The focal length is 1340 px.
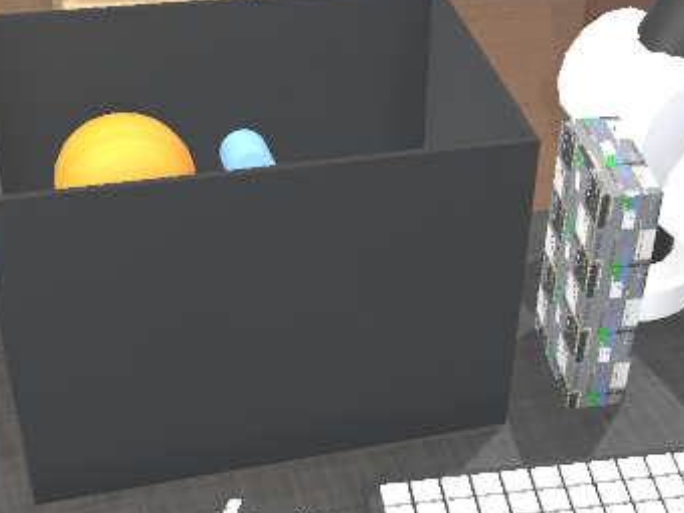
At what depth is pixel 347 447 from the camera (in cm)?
85.5

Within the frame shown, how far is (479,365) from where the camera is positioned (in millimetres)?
839

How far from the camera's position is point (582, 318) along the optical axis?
2.755 ft

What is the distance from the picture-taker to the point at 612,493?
0.804 metres

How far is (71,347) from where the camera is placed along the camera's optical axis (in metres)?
0.754

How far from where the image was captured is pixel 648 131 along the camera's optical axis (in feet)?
2.810

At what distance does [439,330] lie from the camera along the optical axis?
813 millimetres

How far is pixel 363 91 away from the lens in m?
0.931

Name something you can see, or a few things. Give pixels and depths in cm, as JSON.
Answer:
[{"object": "box", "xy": [596, 258], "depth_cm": 81.1}]

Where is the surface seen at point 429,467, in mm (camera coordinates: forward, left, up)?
(845, -55, -134)

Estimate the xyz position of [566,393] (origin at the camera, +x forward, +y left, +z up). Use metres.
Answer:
(0.888, -0.151, -0.092)
